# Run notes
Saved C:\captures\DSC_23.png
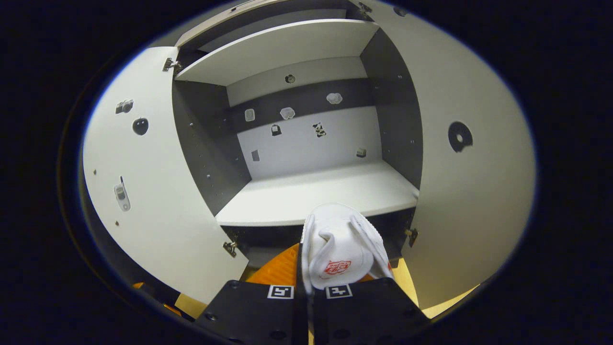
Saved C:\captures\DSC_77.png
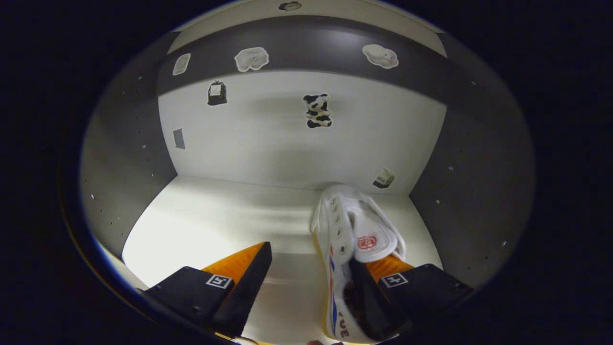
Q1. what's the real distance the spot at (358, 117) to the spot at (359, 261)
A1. The distance from the spot at (358, 117) to the spot at (359, 261) is 7.1 inches.

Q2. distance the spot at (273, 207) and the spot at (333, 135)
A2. The segment joining the spot at (273, 207) and the spot at (333, 135) has a length of 5.5 inches.

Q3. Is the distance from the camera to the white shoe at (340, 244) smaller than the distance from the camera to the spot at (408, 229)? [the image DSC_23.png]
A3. Yes.

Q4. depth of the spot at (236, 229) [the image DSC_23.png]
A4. The spot at (236, 229) has a depth from the camera of 15.4 inches.

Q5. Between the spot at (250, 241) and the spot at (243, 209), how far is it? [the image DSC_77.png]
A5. The 3D distance between the spot at (243, 209) and the spot at (250, 241) comes to 2.3 inches.

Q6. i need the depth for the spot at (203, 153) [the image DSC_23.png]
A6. The camera sees the spot at (203, 153) at a depth of 12.8 inches.

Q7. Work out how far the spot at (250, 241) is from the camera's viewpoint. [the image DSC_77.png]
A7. The camera sees the spot at (250, 241) at a depth of 6.3 inches.

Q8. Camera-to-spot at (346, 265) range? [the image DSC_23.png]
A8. In camera coordinates, the spot at (346, 265) has a depth of 3.7 inches.

